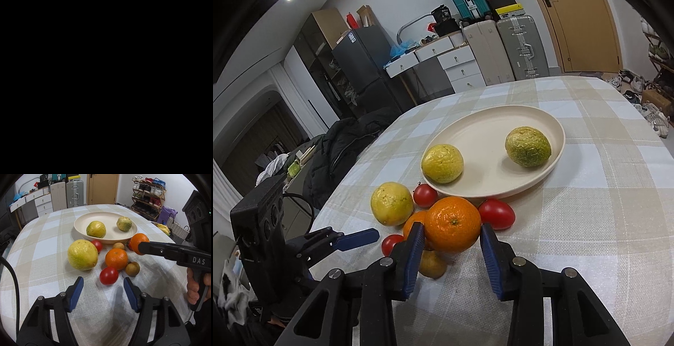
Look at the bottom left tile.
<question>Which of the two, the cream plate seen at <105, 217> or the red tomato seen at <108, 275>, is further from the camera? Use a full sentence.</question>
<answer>Given the cream plate seen at <105, 217> and the red tomato seen at <108, 275>, the farther one from the lens is the cream plate.</answer>
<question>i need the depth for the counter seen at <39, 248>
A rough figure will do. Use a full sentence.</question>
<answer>Looking through the camera, the counter seen at <39, 248> is about 18 cm away.</answer>
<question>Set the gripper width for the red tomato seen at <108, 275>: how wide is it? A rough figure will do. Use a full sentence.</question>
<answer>A grasp on the red tomato seen at <108, 275> requires a jaw opening of about 3 cm.</answer>
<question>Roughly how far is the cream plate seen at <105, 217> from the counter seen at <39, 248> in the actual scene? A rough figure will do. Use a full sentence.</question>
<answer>Taking depth into account, the cream plate seen at <105, 217> and the counter seen at <39, 248> are 26 cm apart.</answer>
